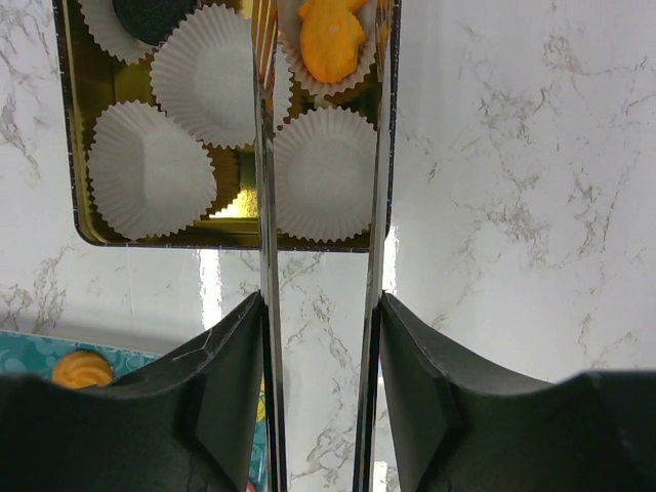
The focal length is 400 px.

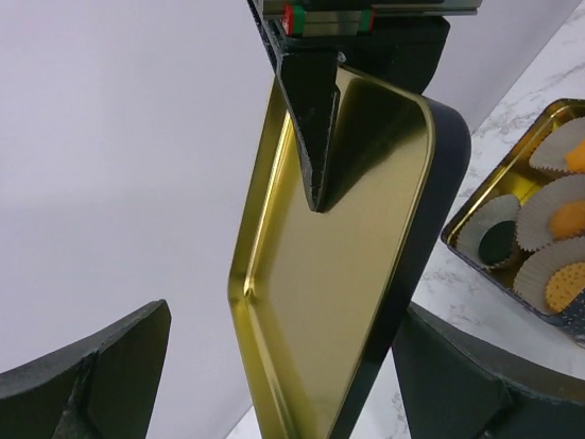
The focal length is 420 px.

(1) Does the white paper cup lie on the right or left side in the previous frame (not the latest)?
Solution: Left.
